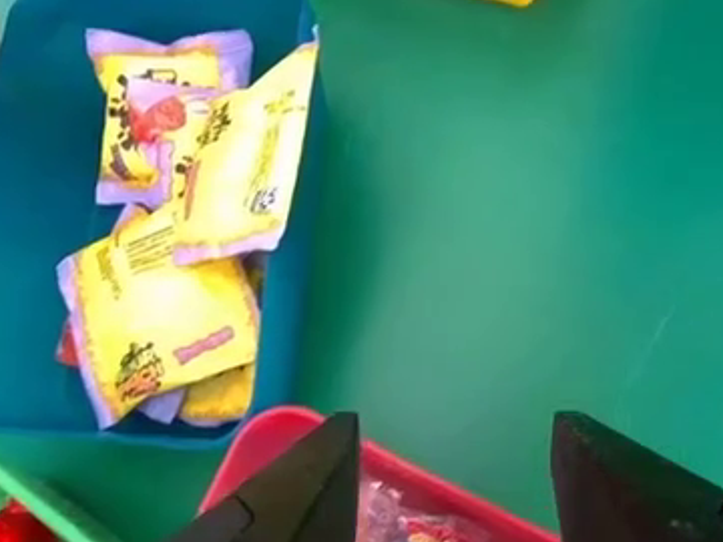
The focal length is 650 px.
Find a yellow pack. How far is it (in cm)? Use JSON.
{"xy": [163, 322], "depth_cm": 25.9}
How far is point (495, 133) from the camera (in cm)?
29.0
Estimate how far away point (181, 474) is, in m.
0.275
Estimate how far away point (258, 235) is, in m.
0.218
